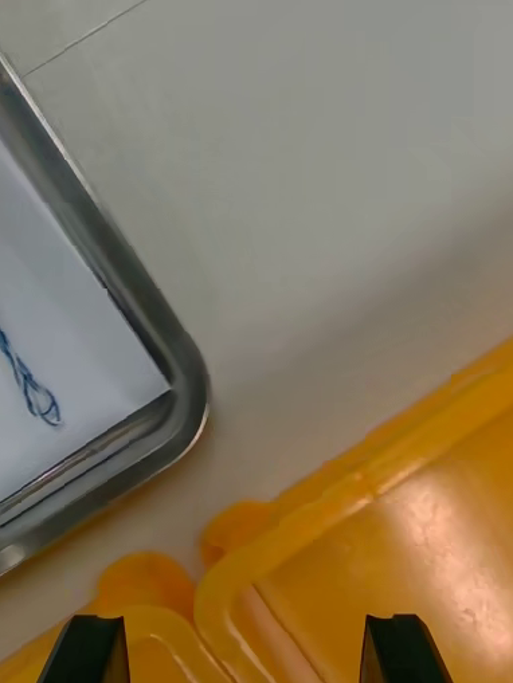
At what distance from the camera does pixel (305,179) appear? 27.5 centimeters
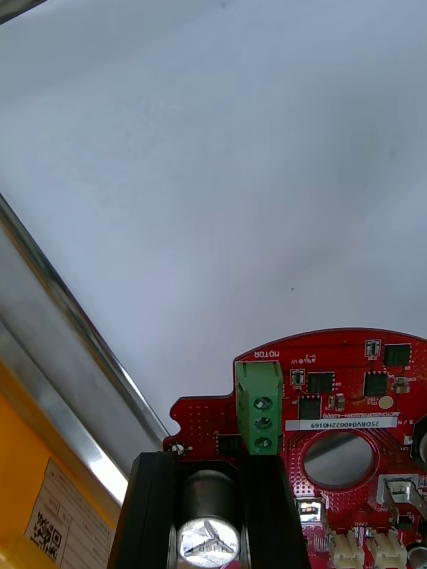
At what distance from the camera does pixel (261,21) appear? 13.3 centimeters
